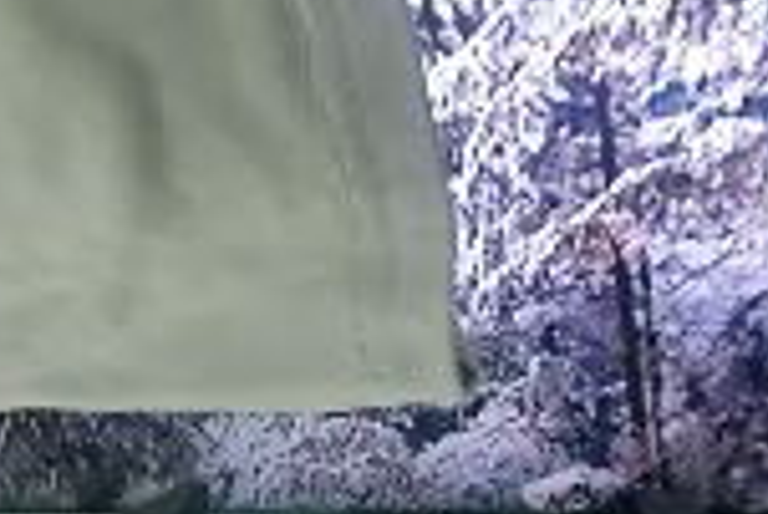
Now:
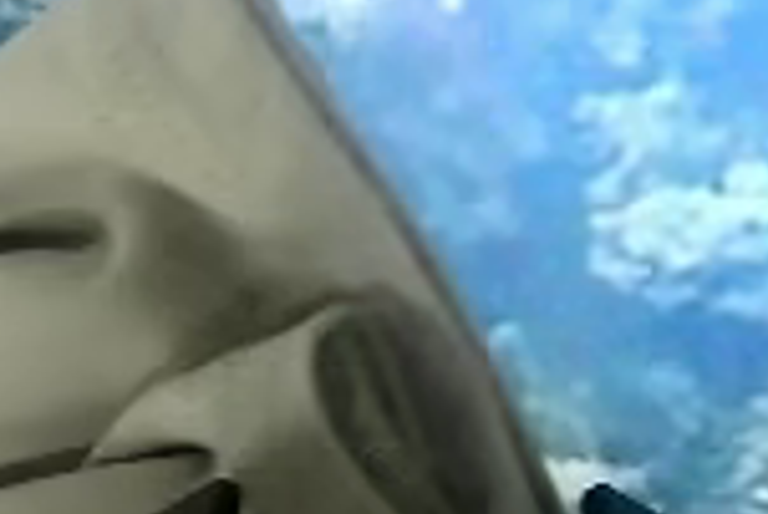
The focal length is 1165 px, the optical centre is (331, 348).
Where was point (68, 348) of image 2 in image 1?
out of view
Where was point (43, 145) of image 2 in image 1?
out of view
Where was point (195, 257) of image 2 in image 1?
out of view
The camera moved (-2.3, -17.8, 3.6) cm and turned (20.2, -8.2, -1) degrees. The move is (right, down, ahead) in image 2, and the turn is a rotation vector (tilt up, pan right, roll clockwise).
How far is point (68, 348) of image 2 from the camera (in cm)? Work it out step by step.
Match in image 1: out of view, so can't triangulate
Estimated depth: about 16.3 cm
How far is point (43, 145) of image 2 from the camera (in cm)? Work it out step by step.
Match in image 1: out of view, so can't triangulate
Estimated depth: about 16.1 cm
